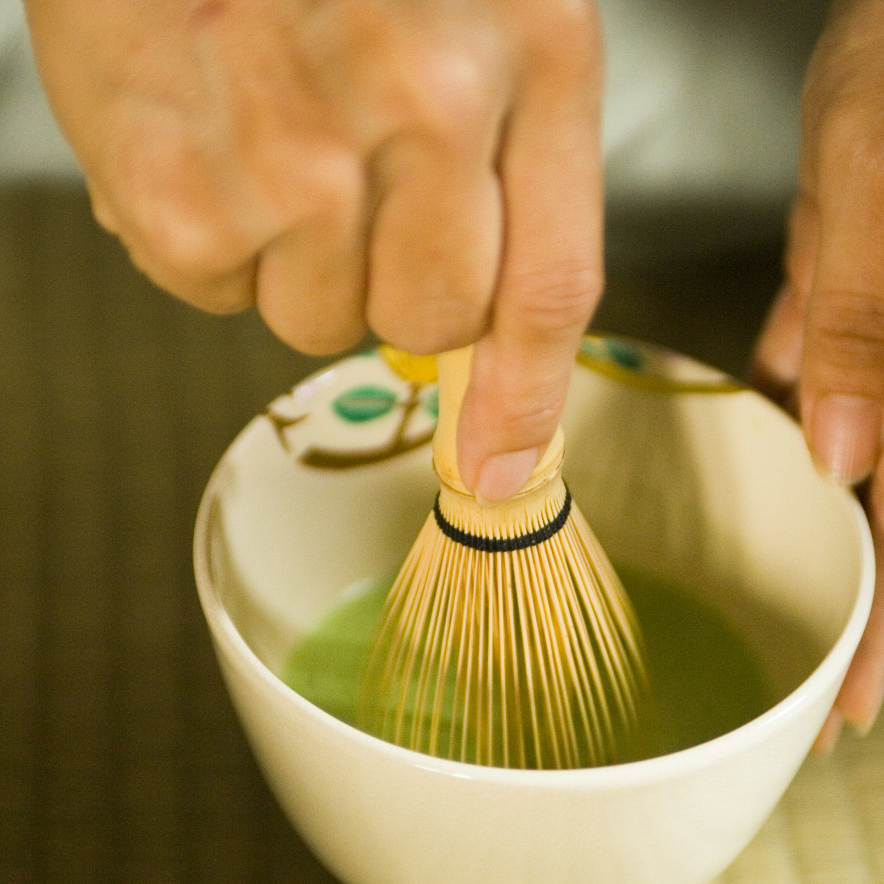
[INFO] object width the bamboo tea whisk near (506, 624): 4.8 cm.
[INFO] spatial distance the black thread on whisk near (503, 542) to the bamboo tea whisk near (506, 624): 2.1 cm.
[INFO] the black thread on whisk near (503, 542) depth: 33.0 cm.
